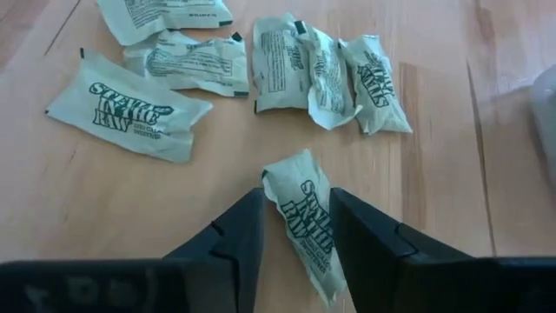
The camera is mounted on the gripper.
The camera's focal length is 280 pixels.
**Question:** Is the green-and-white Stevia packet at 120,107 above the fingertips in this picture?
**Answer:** yes

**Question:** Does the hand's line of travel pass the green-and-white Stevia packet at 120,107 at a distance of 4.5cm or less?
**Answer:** no

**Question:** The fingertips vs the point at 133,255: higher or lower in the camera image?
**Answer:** higher

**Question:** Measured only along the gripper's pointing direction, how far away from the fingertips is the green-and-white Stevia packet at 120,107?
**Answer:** approximately 1.3cm

